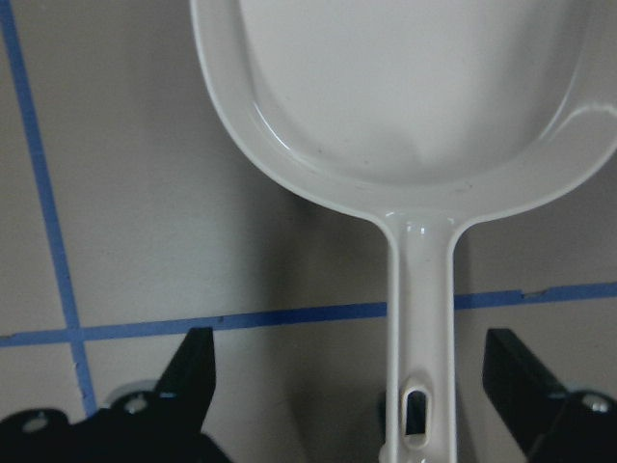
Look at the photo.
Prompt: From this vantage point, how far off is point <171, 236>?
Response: 28.2 centimetres.

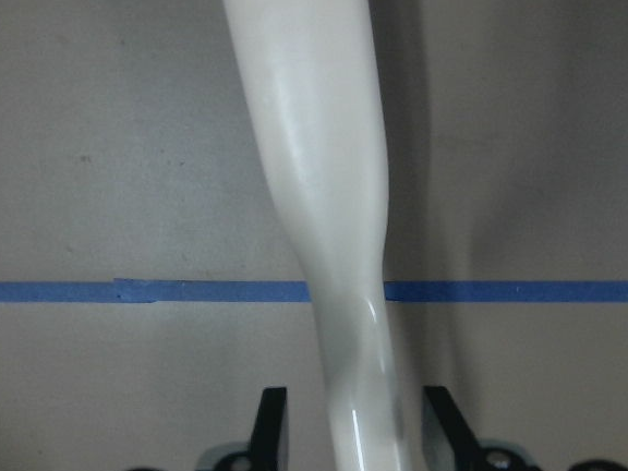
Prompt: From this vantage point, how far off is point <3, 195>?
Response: 21.2 centimetres.

